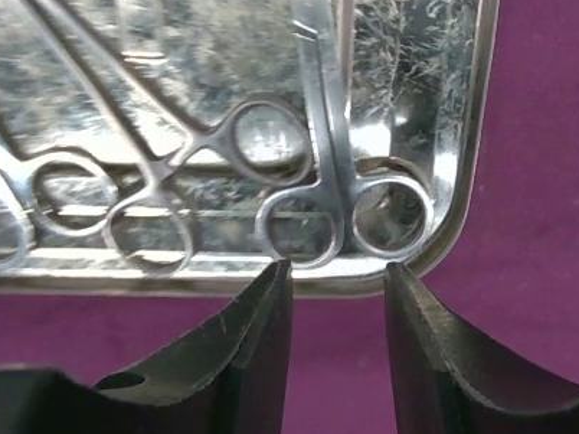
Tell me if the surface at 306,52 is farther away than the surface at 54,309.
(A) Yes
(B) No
B

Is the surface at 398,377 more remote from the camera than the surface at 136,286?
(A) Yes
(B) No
B

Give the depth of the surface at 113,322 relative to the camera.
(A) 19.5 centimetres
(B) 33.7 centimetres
A

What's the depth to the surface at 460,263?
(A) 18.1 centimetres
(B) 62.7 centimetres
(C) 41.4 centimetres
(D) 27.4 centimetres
A

